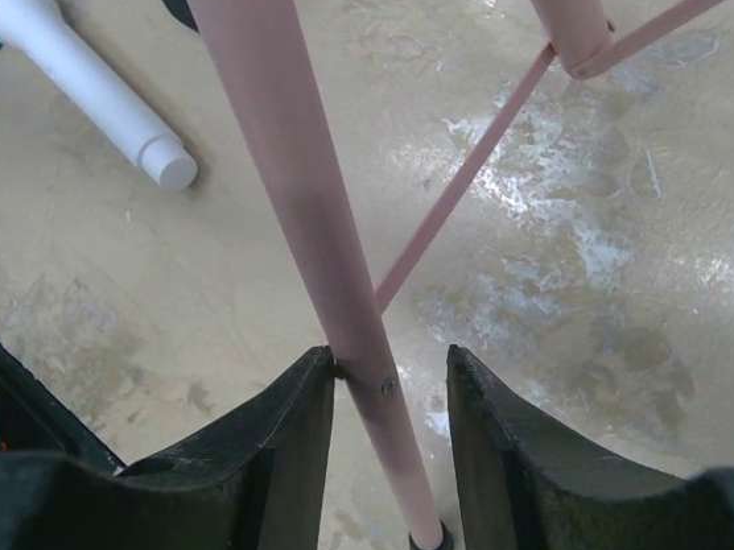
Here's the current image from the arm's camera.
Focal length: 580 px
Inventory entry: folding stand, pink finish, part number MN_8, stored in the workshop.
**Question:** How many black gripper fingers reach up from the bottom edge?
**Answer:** Two

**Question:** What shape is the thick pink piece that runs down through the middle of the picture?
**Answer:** It is a long, straight, round tube.

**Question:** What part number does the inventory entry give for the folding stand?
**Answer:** MN_8

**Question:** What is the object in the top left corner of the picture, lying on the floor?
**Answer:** A white rod-like object

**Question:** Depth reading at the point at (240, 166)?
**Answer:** 34.2 centimeters

